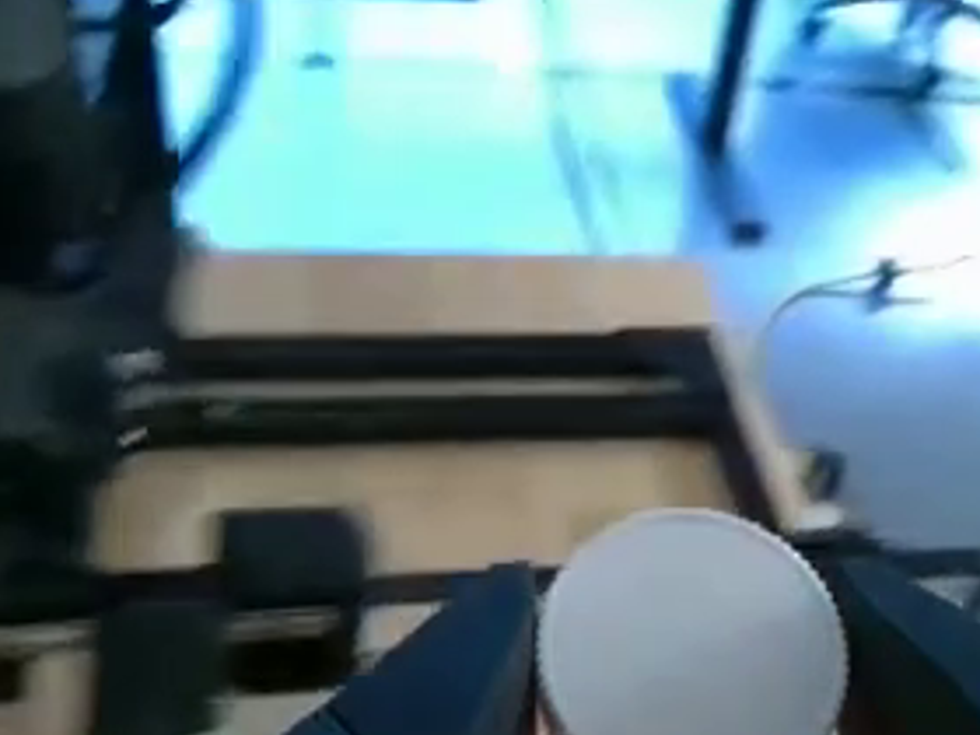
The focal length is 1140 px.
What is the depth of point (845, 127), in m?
2.925
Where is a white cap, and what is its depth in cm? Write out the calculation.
Pixel: (691, 631)
Edges: (550, 591), (831, 732)
Apparent size = √((831 − 550)² + (732 − 591)²) = 314 px
Physical size ≈ 2.6 cm
Distance = focal length × physical size ÷ apparent size = 1140 × 2.6 ÷ 314 = 9.4 cm
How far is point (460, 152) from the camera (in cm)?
258.8
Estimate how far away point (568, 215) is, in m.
2.445
